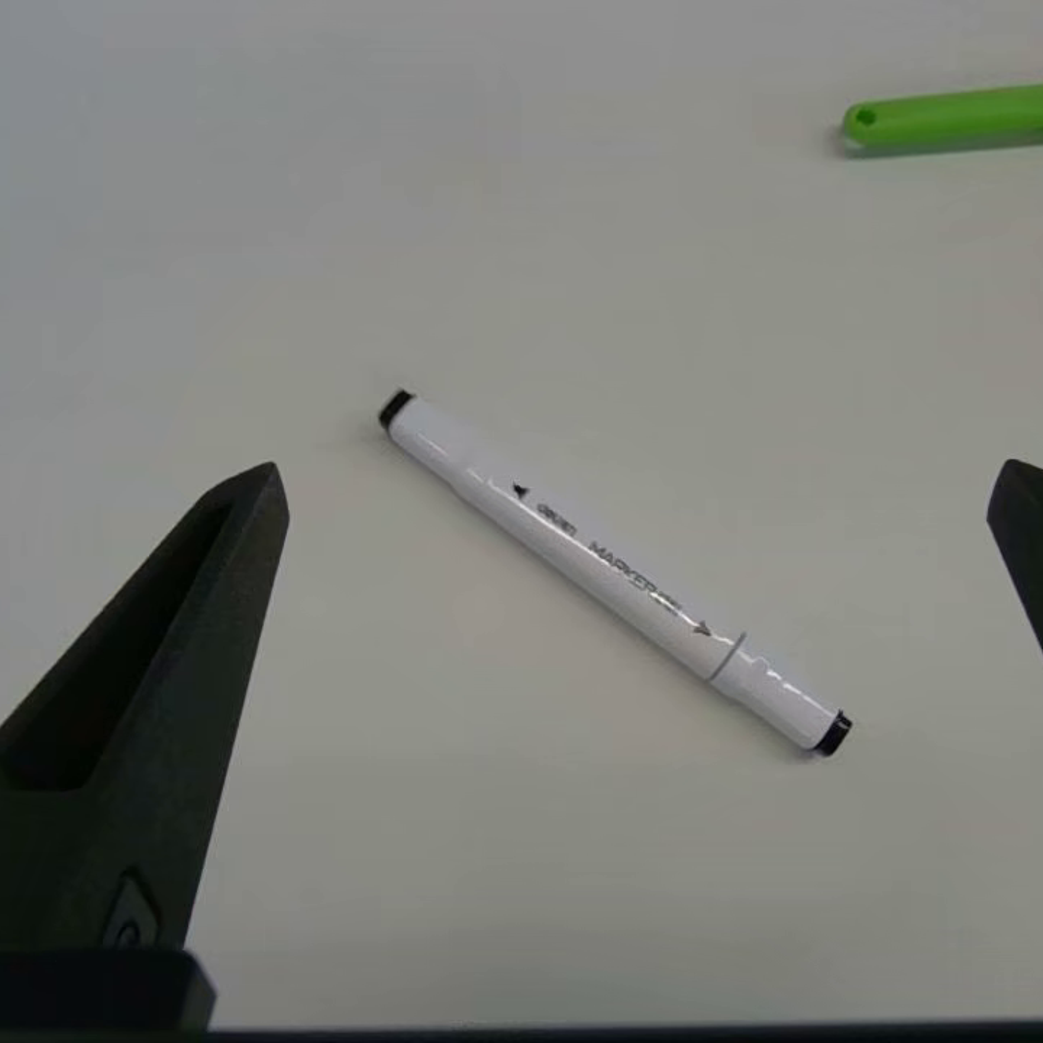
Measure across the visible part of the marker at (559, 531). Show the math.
True size ≈ 15.3 cm
Edge pixels: (387, 402), (840, 742)
Apparent size = √((840 − 387)² + (742 − 402)²) = 566 px
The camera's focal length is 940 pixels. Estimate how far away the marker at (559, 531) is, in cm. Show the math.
Depth = focal length × true size ÷ apparent size = 940 × 15.3 ÷ 566 = 25.4 cm
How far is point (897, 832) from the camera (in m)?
0.25
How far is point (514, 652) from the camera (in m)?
0.26
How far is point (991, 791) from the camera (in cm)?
25.4
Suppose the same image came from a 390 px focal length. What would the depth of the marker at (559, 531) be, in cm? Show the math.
Depth = focal length × true size ÷ apparent size = 390 × 15.3 ÷ 566 = 10.5 cm
